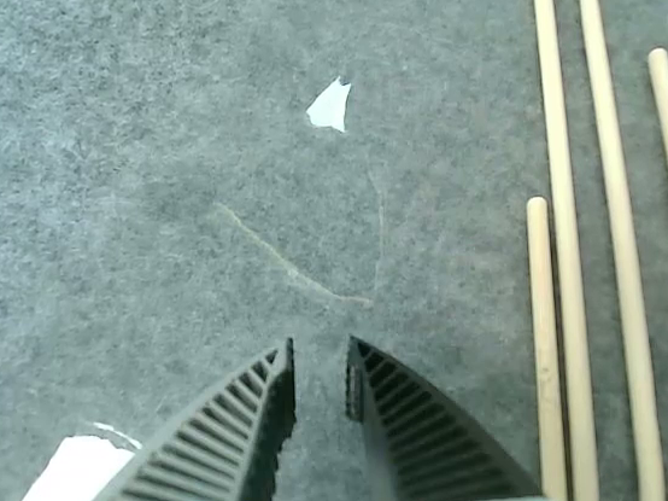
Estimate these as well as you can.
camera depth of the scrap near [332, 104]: 18.0 cm.
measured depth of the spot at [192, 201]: 17.2 cm.
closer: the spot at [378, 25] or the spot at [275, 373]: The spot at [275, 373].
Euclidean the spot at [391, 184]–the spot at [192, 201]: 6.3 cm.
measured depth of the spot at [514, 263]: 16.1 cm.
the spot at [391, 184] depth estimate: 17.0 cm.
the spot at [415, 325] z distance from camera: 15.7 cm.
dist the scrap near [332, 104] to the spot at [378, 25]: 3.4 cm.
